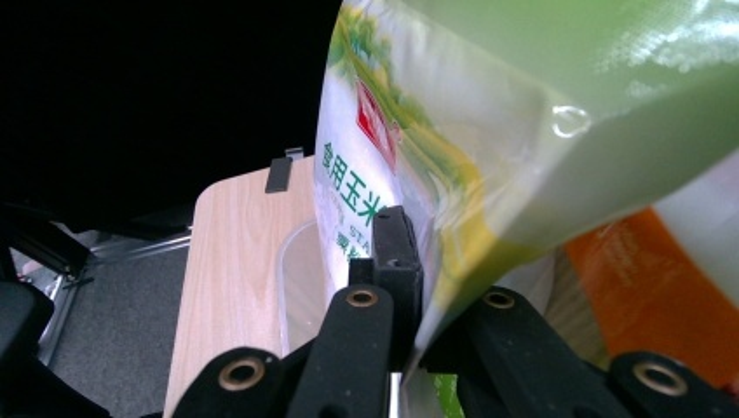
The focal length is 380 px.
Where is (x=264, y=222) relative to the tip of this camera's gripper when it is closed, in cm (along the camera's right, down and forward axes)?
(-10.4, 0.5, 23.0)

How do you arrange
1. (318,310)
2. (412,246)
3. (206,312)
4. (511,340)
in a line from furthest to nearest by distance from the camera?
(206,312) → (318,310) → (412,246) → (511,340)

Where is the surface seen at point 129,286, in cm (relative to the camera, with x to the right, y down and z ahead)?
(-72.6, 23.6, 114.3)

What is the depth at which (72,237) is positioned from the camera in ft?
3.841

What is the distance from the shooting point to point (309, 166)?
0.378m

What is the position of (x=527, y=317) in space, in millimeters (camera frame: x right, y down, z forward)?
(28, 19, 67)

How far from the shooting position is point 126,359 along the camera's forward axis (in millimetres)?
994

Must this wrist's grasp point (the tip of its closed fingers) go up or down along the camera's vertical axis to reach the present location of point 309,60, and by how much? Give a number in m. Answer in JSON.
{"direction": "up", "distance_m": 0.312}

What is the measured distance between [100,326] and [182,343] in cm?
104.0

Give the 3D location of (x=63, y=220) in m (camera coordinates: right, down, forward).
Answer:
(-0.850, 0.032, 1.046)

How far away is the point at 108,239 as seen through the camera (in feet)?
4.132

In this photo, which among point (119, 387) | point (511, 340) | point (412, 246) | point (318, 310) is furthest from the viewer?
point (119, 387)

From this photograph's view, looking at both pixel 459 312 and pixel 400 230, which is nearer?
pixel 459 312

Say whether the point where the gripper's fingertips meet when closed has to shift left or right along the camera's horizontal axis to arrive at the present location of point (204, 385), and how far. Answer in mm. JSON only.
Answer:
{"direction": "left", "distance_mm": 32}

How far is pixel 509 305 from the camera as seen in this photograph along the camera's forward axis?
0.071 meters

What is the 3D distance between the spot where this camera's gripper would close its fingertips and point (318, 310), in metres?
0.128

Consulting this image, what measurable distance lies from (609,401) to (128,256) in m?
1.431

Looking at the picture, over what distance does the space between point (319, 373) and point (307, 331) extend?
0.152 meters

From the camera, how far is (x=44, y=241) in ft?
3.552

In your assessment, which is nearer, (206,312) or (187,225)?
(206,312)

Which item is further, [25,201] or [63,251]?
[63,251]

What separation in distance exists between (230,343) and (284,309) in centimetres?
12.2

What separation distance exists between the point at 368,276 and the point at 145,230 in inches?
52.08

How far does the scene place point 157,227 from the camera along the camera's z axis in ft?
4.006

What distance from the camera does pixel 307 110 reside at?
0.867m

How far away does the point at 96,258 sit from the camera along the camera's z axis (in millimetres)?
1233

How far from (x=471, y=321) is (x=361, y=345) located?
2.2cm
